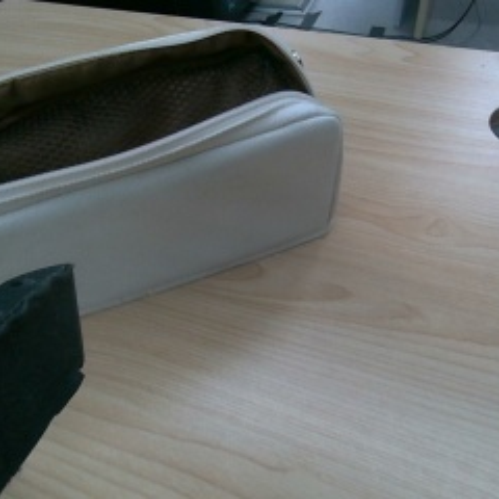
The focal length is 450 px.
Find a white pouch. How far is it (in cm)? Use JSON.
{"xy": [134, 161], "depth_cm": 17.1}
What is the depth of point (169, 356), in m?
0.236
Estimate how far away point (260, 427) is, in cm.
21.0
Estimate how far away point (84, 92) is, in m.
0.217
